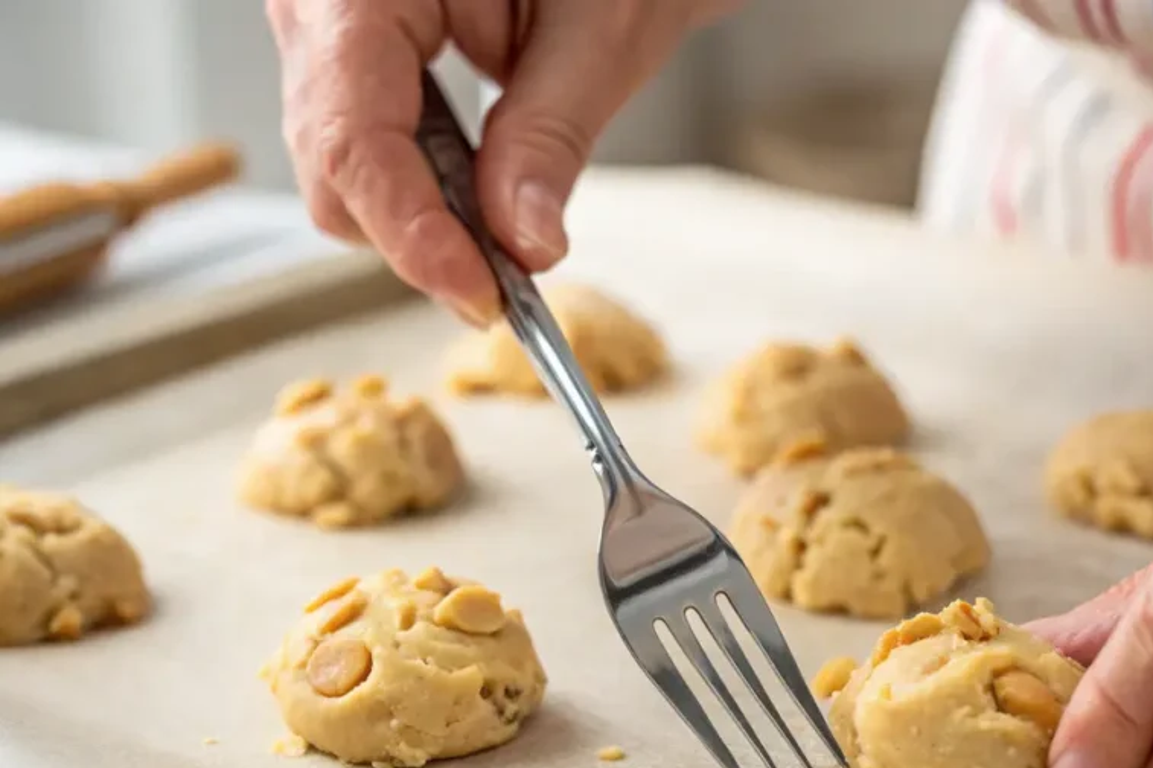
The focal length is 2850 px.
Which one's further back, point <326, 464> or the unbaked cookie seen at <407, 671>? point <326, 464>
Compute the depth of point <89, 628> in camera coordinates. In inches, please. 23.2 inches
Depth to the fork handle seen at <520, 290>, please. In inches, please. 22.8 inches
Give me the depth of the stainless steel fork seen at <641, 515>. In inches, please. 21.7 inches
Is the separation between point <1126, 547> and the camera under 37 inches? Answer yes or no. yes
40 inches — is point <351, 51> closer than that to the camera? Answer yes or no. yes
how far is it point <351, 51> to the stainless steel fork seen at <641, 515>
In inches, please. 4.5 inches
